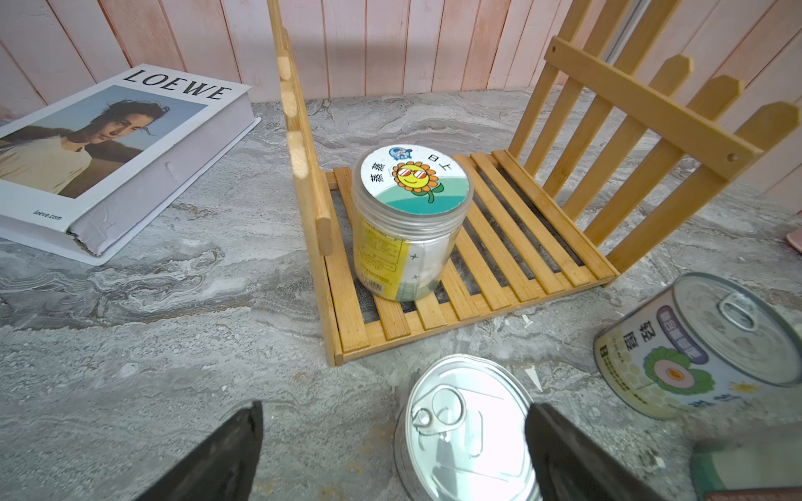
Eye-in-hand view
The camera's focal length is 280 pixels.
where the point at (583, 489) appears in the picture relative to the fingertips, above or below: below
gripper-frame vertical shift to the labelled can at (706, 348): down 3.4cm
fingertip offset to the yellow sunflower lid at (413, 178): right 1.3cm; up 4.6cm; forward 12.8cm
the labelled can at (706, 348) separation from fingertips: 20.0cm
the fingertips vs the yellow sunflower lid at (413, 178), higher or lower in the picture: lower
